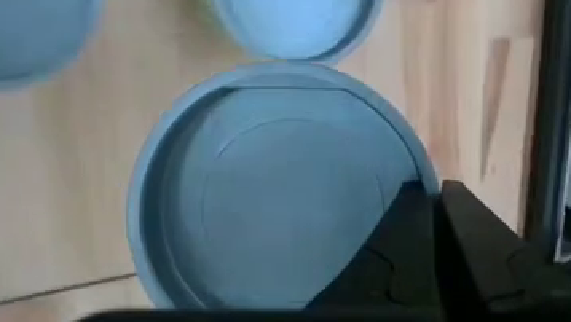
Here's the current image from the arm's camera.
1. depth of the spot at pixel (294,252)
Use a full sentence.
In camera coordinates, the spot at pixel (294,252) has a depth of 12.0 centimeters.
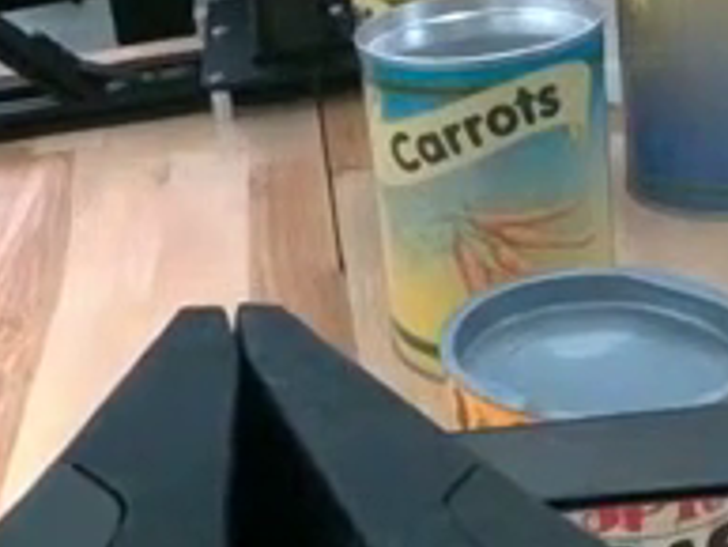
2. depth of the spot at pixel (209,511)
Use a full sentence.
In camera coordinates, the spot at pixel (209,511) has a depth of 7.1 centimeters.
